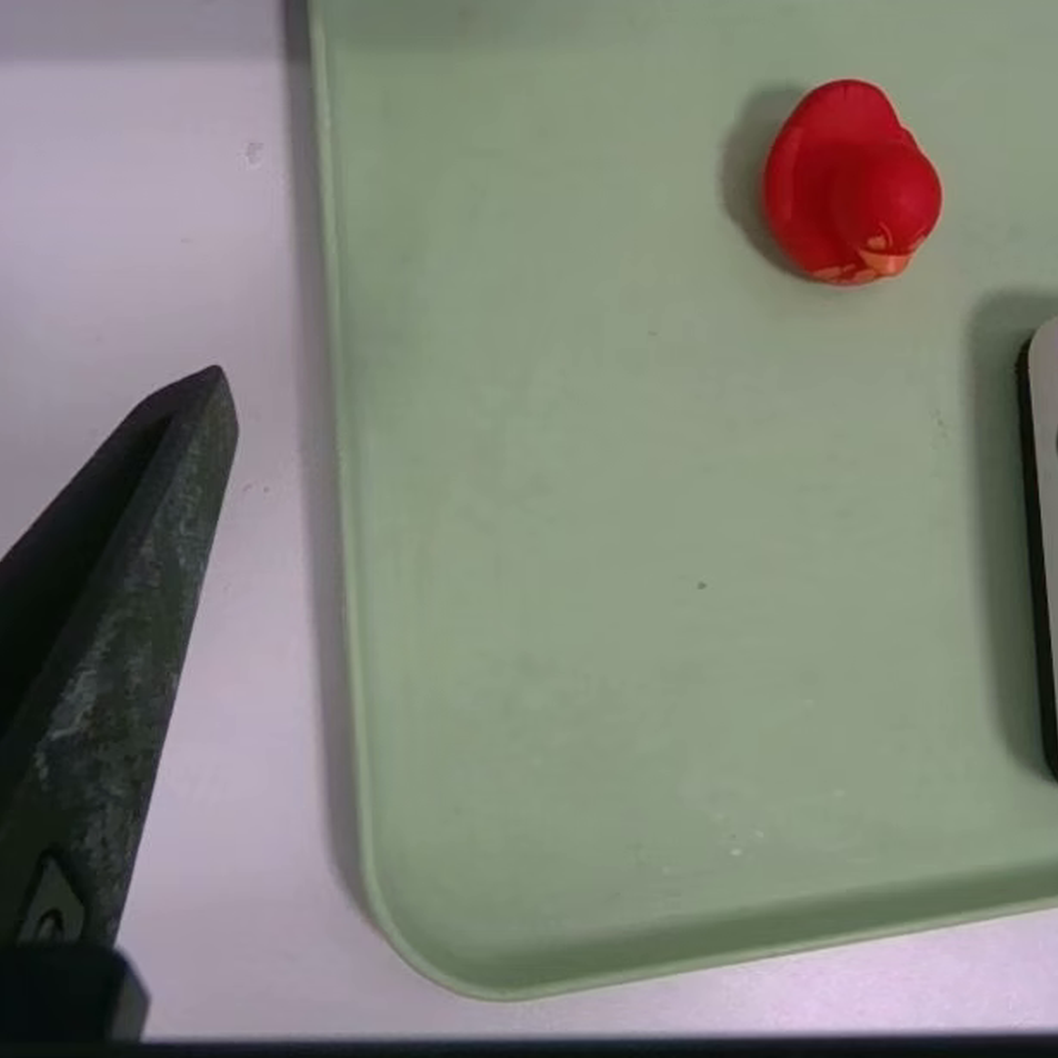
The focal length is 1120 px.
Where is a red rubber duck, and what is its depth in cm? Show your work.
Pixel: (852, 185)
Edge pixels: (792, 110), (900, 271)
Size in the image = √((900 − 792)² + (271 − 110)²) = 194 px
Physical size ≈ 4.9 cm
Distance = focal length × physical size / size in the image = 1120 × 4.9 / 194 = 28.3 cm
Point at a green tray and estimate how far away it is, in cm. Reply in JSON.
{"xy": [691, 612], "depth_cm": 27.5}
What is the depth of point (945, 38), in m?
0.31
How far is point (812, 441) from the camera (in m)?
0.29
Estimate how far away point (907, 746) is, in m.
0.28
